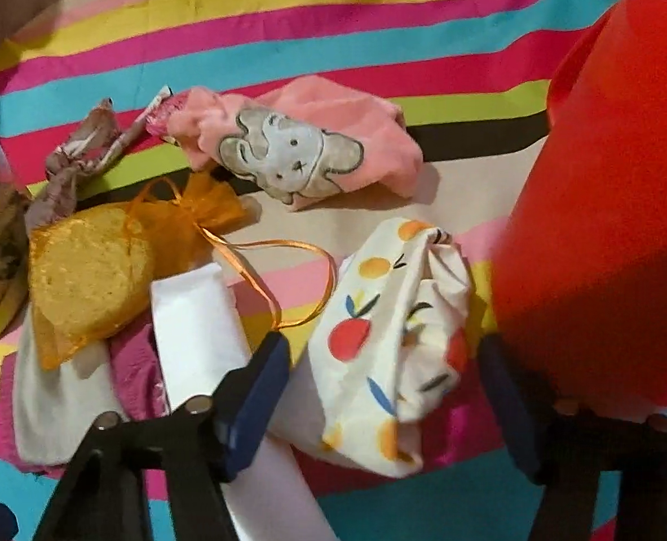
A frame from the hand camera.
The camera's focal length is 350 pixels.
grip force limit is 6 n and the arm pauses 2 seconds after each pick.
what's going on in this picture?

a gripper is reaching over a colorful striped cloth with several fabric bundles, an orange mesh pouch, a white strip and a big red object on it.

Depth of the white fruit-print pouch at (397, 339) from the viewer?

Roughly 106 millimetres.

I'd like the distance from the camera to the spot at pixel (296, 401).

Roughly 111 millimetres.

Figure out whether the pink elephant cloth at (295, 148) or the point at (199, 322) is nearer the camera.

The point at (199, 322).

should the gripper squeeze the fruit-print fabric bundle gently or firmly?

gently

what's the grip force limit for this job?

the grip force limit is 6 n.

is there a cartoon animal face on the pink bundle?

yes, there's a grey cartoon animal face on it.

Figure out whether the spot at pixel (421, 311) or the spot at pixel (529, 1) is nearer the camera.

The spot at pixel (421, 311).

